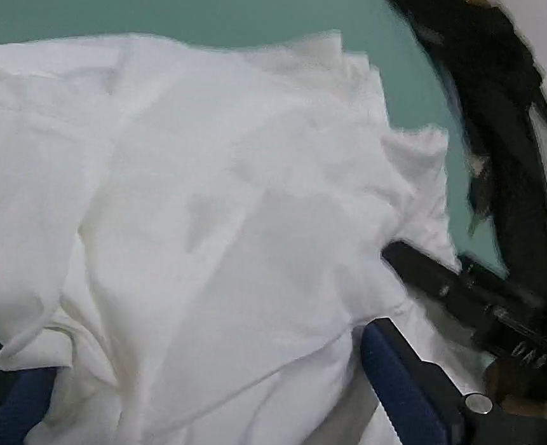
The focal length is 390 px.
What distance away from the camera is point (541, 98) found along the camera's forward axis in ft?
1.577

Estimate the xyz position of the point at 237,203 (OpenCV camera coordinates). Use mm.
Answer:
(-11, -6, 122)

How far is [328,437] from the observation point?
0.115 meters

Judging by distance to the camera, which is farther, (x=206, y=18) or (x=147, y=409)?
(x=206, y=18)

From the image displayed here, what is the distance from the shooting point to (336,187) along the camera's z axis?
14.5 cm

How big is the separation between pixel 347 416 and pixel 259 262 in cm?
6.0

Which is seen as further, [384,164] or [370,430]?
[384,164]

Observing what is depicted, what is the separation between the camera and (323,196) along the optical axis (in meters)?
0.139

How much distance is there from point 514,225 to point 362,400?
0.377 metres

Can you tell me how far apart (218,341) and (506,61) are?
1.761 feet

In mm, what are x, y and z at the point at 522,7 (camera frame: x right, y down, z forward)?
(1297, -1035, 1455)

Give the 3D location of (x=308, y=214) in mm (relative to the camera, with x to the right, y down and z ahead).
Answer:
(12, -3, 132)

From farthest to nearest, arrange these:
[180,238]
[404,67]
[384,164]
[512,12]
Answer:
[512,12] > [404,67] > [384,164] > [180,238]

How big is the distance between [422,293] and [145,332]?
0.120 m

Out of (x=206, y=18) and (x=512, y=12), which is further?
(x=512, y=12)

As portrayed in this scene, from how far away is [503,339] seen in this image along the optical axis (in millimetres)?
147

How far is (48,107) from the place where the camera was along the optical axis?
0.097 metres

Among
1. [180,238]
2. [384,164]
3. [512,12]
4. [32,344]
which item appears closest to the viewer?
[32,344]

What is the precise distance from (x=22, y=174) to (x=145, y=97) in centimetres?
5.0

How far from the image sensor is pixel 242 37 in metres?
0.188

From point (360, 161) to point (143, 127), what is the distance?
0.088 meters

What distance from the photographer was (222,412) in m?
0.095

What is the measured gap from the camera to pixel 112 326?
0.296 ft
